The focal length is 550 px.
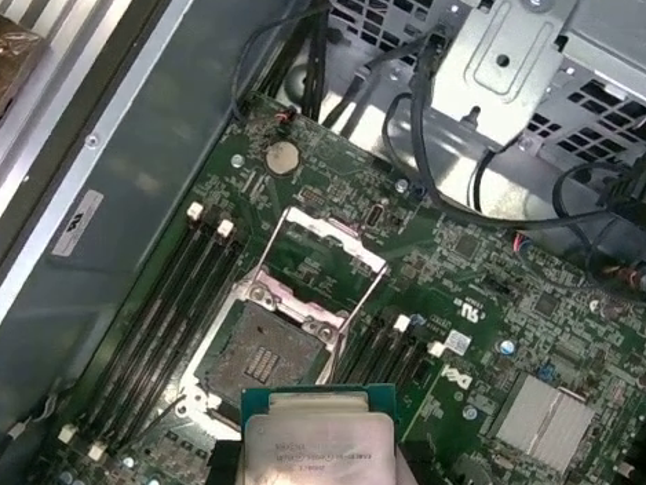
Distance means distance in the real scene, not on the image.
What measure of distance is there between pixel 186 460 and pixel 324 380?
94mm

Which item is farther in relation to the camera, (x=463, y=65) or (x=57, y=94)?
(x=57, y=94)

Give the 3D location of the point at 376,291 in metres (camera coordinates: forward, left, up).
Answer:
(0.329, -0.032, -0.029)

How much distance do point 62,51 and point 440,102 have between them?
259 millimetres

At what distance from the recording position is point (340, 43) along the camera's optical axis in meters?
0.358

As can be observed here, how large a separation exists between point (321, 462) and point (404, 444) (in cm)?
2.4

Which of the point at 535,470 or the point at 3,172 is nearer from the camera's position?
the point at 535,470

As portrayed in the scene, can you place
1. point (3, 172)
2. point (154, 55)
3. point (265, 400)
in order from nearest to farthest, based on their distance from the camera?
point (265, 400) < point (154, 55) < point (3, 172)

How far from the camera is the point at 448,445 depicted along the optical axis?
323mm

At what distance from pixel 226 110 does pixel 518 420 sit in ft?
0.810

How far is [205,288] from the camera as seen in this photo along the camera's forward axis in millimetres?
324

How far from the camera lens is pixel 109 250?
265 mm

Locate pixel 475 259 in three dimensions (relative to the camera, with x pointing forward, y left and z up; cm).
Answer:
(33.4, -9.1, -1.0)

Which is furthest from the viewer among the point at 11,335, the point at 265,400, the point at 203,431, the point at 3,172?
the point at 3,172

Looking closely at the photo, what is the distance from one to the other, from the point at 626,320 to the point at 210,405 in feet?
0.828

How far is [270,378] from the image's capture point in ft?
1.047

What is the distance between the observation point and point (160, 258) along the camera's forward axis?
326 mm

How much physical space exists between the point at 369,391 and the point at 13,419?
0.204 metres

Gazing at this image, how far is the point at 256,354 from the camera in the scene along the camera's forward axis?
1.050 ft

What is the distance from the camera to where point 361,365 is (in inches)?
12.68

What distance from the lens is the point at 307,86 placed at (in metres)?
0.346

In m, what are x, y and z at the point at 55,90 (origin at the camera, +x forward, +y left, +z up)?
(0.354, 0.178, 0.102)

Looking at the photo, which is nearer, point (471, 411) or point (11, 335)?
point (11, 335)
